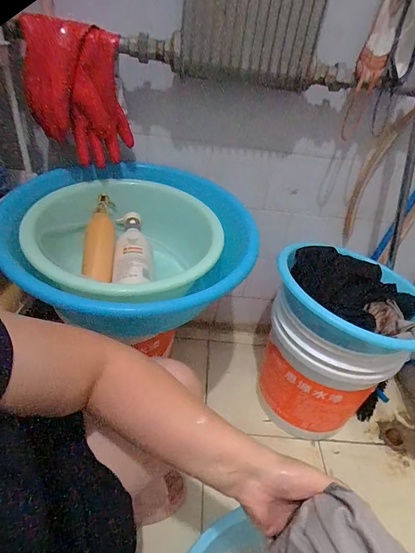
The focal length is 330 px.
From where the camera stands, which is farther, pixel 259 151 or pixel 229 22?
pixel 259 151

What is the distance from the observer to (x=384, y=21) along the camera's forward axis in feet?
1.89

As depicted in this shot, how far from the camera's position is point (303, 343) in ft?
2.36

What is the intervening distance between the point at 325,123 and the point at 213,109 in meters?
0.25

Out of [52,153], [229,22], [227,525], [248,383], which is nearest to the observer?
[229,22]

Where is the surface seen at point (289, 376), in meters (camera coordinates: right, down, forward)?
(0.190, 0.233, 0.775)

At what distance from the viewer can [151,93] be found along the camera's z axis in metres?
0.70

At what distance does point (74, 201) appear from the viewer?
70.4 cm

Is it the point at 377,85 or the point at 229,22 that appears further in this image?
the point at 377,85

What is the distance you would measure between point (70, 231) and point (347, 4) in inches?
27.59

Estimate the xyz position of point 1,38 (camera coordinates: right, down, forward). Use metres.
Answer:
(-0.343, -0.397, 0.556)

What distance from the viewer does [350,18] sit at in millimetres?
669

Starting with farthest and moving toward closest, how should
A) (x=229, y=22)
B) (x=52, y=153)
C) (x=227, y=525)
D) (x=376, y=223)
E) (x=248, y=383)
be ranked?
(x=248, y=383)
(x=376, y=223)
(x=52, y=153)
(x=227, y=525)
(x=229, y=22)

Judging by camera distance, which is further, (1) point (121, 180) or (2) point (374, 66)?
(1) point (121, 180)

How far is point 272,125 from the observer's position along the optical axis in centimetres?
73.8

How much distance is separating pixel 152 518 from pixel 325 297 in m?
0.60

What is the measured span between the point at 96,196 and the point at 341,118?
0.55 meters

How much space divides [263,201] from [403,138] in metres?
0.33

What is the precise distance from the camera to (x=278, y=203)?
86.5 centimetres

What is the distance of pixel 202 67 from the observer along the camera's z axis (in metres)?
0.60

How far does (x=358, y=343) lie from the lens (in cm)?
62.3

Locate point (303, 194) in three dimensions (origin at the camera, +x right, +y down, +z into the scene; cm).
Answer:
(24.4, -20.6, 84.4)

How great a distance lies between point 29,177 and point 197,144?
0.37m
